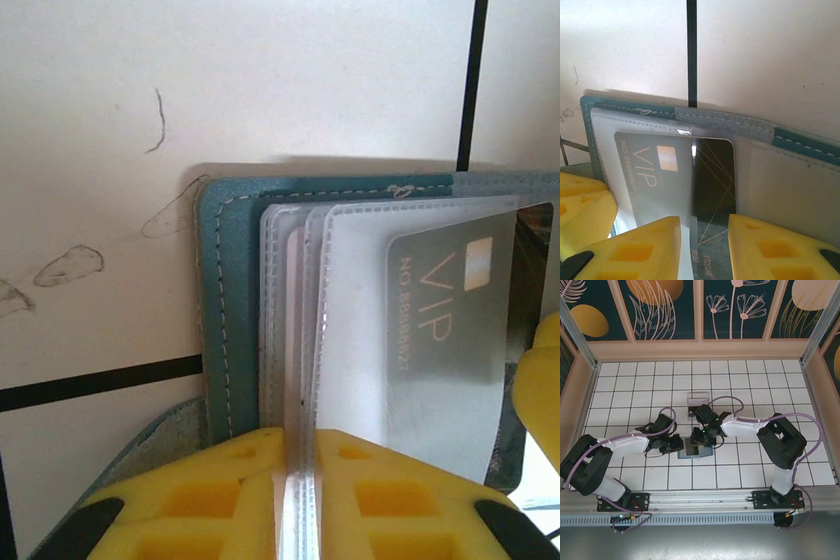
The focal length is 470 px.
Horizontal and vertical move so the jaws point at the card holder near (229, 302)? Measure in cm. Reply in plain English.
In the wrist camera view, aligning the jaws with the card holder near (229, 302) takes a move of 1.2 cm left and 3.2 cm up.

How far off is the card holder near (229, 302) from whoever took this picture? Measure in cm. Reply in plain English.
The card holder near (229, 302) has a depth from the camera of 8.2 cm.

